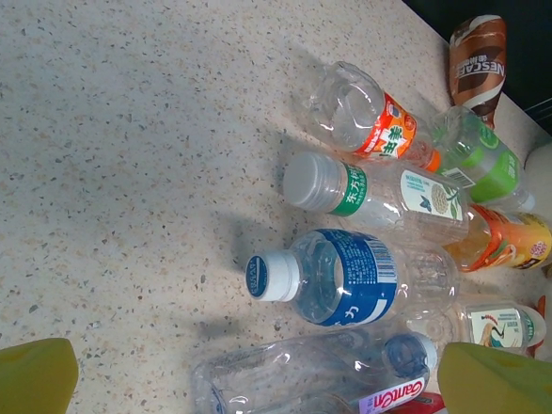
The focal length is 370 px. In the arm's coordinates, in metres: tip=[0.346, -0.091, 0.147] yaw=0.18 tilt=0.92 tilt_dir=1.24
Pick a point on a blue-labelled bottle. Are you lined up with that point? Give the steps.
Blue-labelled bottle: pixel (340, 278)
Spot straight below the gripper: (126, 345)
Error right in the image ≈ 0.103 m
Error up in the image ≈ 0.038 m
Image right, in the arm's axes = (cos(yaw), sin(yaw)) = (cos(0.18), sin(0.18)) = (0.984, 0.179)
Image up, in the arm's axes = (-sin(yaw), cos(yaw)) = (-0.179, 0.984)
Move = error right × image right + error up × image up = 0.103 × (0.984, 0.179) + 0.038 × (-0.179, 0.984) = (0.095, 0.056) m
New position = tip + move = (0.346, -0.091) + (0.095, 0.056) = (0.441, -0.035) m
Length of the move = √(0.095² + 0.056²) = 0.110 m
Lined up (within 0.02 m)? 0.110 ≥ 0.02, so no
